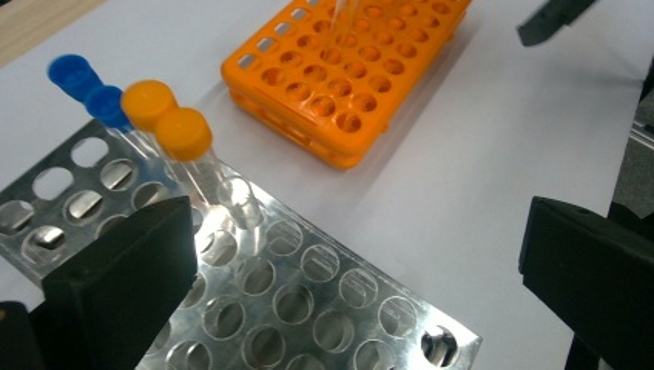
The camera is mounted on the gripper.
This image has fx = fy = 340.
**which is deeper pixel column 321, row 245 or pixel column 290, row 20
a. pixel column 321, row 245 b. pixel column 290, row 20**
b.

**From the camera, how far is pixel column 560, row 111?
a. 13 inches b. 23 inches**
a.

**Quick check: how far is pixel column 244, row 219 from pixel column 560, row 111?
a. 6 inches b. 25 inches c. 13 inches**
c.

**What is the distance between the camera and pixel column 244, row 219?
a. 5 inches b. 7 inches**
b.

